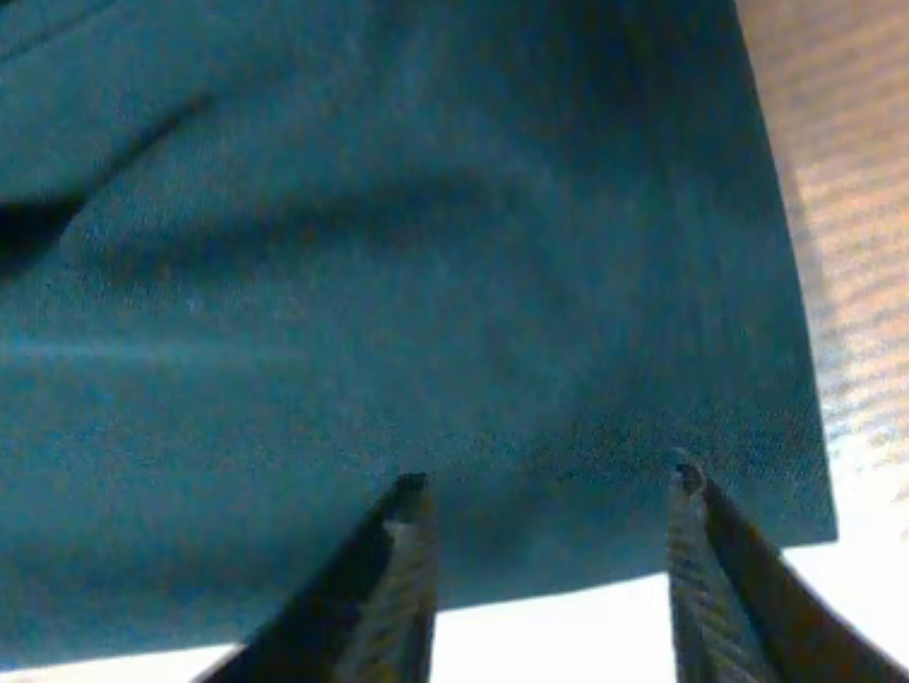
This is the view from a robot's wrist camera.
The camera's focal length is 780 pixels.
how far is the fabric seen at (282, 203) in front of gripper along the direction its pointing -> 72 mm.
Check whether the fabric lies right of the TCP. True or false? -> False.
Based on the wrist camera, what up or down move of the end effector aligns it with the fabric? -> 15 mm up.
